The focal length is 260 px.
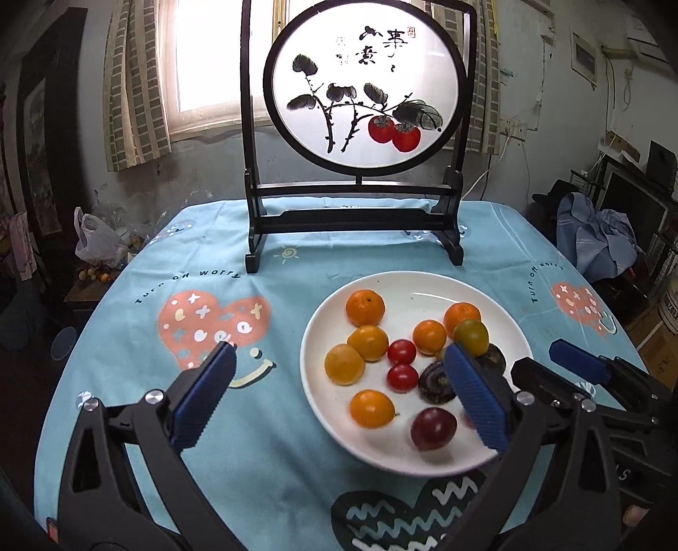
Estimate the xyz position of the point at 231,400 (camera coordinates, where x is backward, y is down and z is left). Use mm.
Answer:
(-219, 130, 107)

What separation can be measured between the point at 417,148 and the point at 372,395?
338mm

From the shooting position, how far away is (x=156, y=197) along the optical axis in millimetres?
962

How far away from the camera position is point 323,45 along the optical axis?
0.893ft

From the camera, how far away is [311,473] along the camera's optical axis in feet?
0.555

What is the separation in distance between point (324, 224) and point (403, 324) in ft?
0.717

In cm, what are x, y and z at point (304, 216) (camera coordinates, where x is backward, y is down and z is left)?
(-42.9, -8.7, 5.8)

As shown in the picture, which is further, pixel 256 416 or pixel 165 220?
pixel 165 220

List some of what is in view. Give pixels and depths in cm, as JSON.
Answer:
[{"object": "painted screen", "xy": [360, 85], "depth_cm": 30.8}, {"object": "white plate", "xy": [504, 322], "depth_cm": 27.2}]

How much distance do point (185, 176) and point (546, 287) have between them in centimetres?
125.8

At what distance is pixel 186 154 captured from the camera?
0.882m

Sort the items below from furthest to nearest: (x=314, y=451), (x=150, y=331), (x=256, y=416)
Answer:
(x=150, y=331), (x=256, y=416), (x=314, y=451)

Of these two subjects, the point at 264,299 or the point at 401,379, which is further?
the point at 264,299

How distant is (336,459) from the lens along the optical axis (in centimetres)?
18.1

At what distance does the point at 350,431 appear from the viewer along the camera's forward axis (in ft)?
0.620

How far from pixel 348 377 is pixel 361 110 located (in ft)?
1.146

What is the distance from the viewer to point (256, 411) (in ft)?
0.698

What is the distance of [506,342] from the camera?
0.259 m
